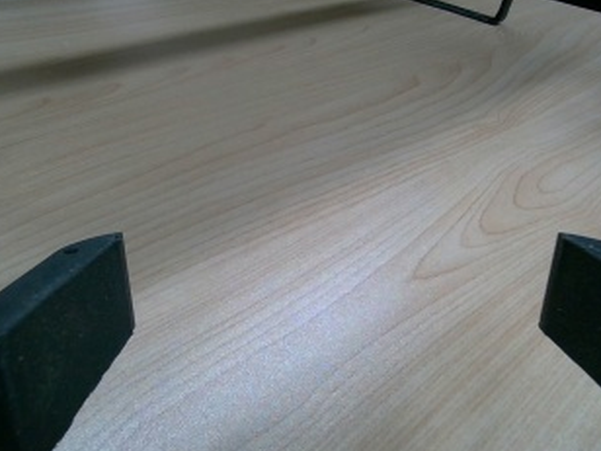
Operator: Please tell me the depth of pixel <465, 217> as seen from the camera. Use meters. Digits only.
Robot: 0.141
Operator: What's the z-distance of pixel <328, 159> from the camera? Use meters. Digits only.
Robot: 0.160
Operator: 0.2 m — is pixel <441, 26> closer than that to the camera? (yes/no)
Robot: No
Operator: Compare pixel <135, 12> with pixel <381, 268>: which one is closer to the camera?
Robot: pixel <381, 268>
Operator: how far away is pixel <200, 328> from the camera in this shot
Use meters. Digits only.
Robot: 0.100
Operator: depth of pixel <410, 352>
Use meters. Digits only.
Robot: 0.100
